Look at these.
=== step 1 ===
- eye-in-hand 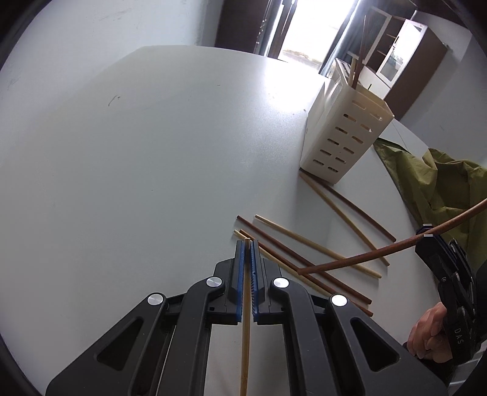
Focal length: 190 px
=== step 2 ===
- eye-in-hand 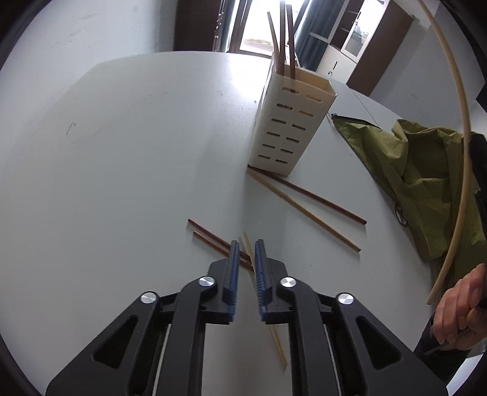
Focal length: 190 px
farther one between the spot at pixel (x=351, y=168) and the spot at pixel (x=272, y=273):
The spot at pixel (x=351, y=168)
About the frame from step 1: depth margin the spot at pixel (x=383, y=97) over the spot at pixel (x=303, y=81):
36 inches
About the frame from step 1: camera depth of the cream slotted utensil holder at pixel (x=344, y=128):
9 inches
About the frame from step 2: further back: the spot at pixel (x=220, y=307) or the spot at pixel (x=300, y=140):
The spot at pixel (x=300, y=140)
